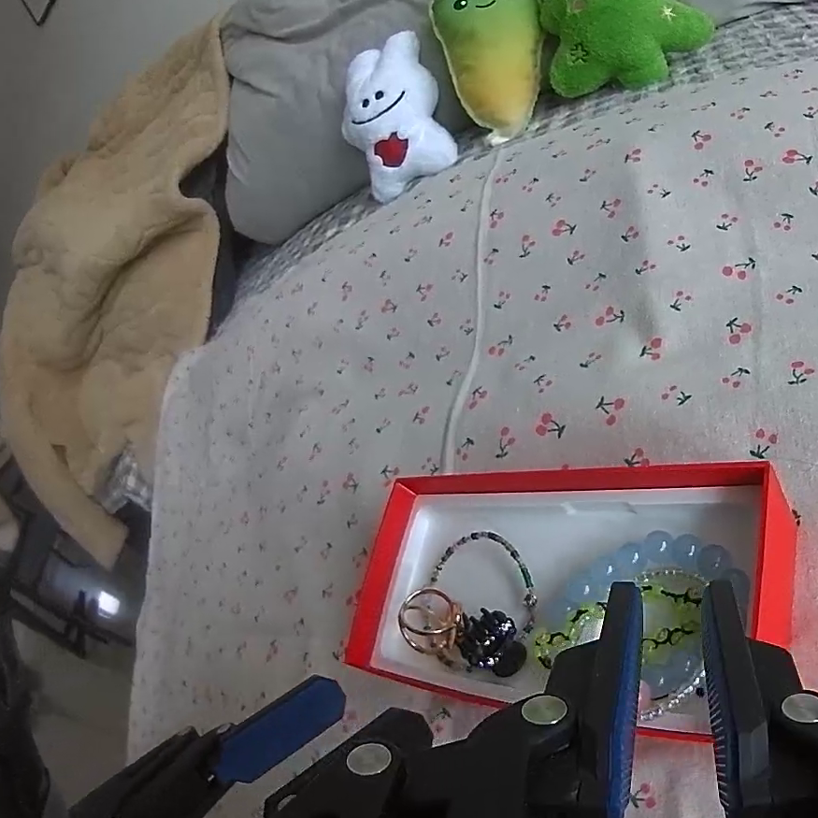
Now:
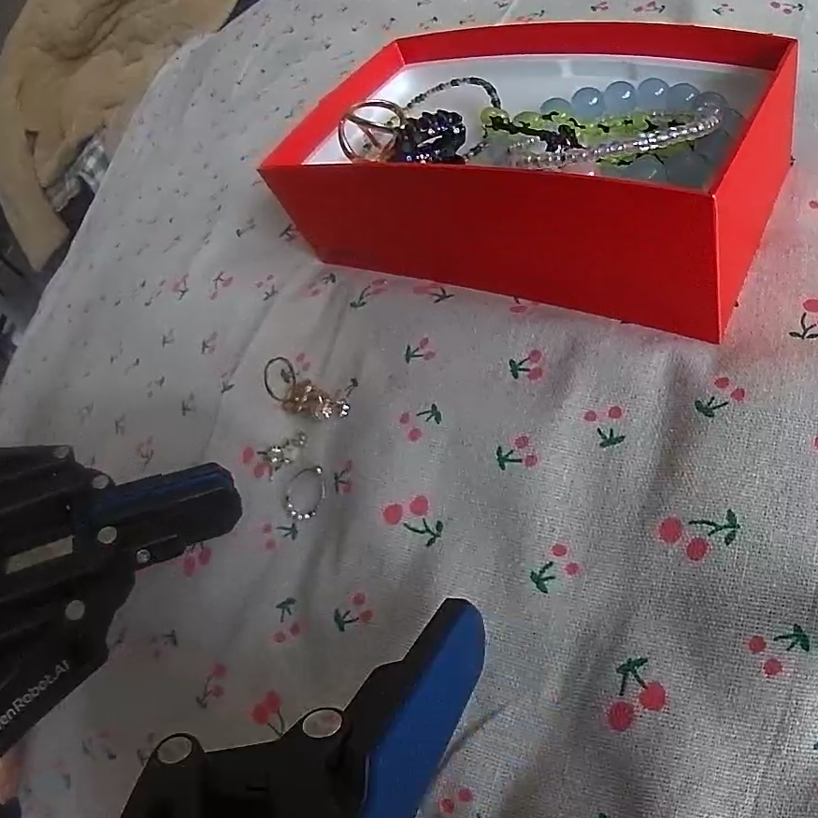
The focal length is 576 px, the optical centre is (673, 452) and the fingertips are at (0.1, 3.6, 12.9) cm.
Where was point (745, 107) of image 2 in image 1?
[749, 560]
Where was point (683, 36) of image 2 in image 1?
[668, 473]
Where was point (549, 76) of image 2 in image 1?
[556, 516]
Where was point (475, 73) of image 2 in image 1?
[489, 523]
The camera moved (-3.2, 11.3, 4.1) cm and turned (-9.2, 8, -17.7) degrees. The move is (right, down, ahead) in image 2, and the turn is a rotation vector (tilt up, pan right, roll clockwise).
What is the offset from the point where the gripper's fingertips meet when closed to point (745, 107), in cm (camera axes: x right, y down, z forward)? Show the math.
In image 1: (749, 560)
Lens distortion: too large to triangulate
Depth ≈ 15.3 cm
Right of the camera ≈ 2.2 cm
Down from the camera ≈ -10.6 cm
From the fingertips = (right, down, depth) − fingertips = (2.2, -10.6, 15.3) − (0.1, 3.6, 12.9) = (2.1, -14.2, 2.4) cm
Between the fingers? no
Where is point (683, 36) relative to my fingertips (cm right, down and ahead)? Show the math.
In image 1: (668, 473)
Lens distortion: too large to triangulate
Depth ≈ 16.0 cm
Right of the camera ≈ 0.4 cm
Down from the camera ≈ -14.2 cm
From the fingertips = (right, down, depth) − fingertips = (0.4, -14.2, 16.0) − (0.1, 3.6, 12.9) = (0.3, -17.8, 3.1) cm
Between the fingers? no
